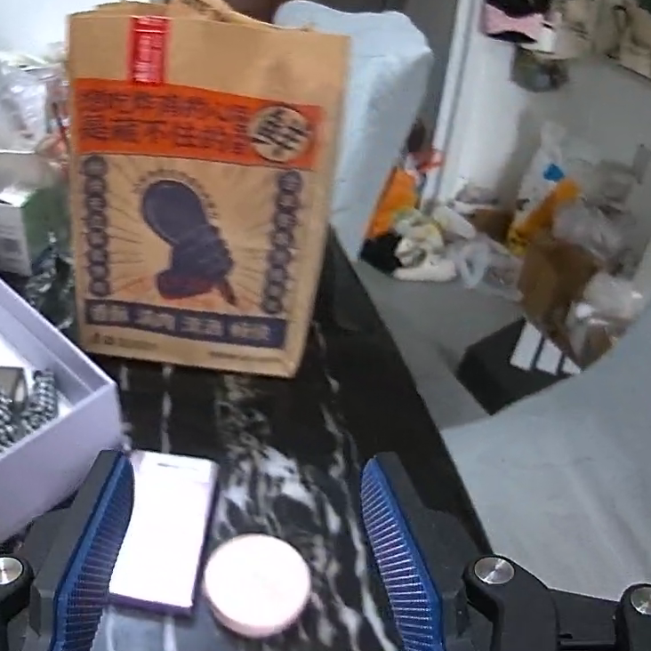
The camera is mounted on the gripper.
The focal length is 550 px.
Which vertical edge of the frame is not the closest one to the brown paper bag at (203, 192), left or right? right
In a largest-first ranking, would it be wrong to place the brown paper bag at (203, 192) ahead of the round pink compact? no
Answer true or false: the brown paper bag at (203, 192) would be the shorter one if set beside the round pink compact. false
